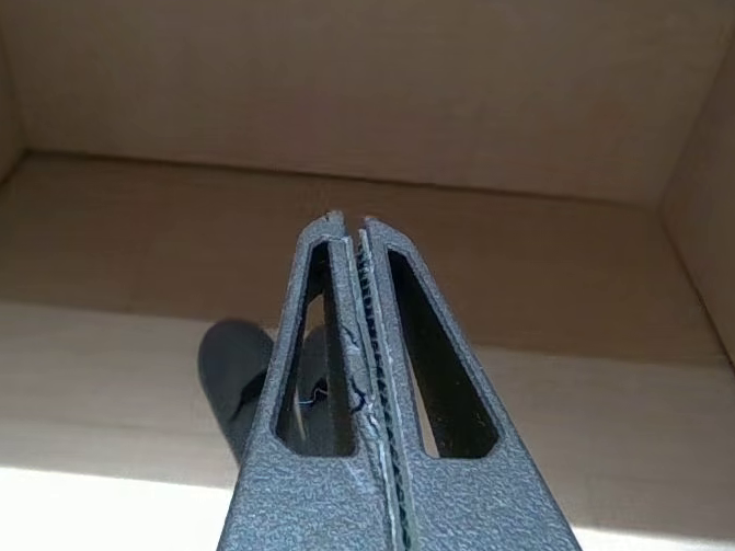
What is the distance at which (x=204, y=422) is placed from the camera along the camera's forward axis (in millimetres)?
875

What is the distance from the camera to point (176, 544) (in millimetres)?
757

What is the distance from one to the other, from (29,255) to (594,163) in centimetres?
95.0

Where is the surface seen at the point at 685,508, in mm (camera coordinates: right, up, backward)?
(366, -270, -858)

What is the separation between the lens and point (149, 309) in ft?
3.287

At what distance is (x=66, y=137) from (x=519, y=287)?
0.840m

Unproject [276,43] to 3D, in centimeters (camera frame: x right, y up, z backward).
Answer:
(-14.8, 37.6, -112.8)

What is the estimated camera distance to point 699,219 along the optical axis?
1.153m

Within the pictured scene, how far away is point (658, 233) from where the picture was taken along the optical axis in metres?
1.242

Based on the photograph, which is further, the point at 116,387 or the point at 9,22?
the point at 9,22

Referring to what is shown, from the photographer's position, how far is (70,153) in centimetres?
125.9

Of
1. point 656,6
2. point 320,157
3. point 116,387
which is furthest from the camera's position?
point 320,157

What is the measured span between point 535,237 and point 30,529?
86.4 cm

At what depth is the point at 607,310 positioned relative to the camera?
1093 millimetres

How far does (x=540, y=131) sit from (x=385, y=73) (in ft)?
0.927

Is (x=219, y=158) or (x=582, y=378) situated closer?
(x=582, y=378)

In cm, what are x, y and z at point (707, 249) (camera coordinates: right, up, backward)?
(51.3, 4.1, -112.4)

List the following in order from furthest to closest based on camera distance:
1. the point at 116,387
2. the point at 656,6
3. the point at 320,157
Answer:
the point at 320,157 → the point at 656,6 → the point at 116,387

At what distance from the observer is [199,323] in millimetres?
994

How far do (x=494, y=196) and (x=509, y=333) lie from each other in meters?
0.330

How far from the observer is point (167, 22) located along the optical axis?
1.109 metres

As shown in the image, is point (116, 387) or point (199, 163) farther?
point (199, 163)

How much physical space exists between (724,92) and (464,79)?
1.254ft
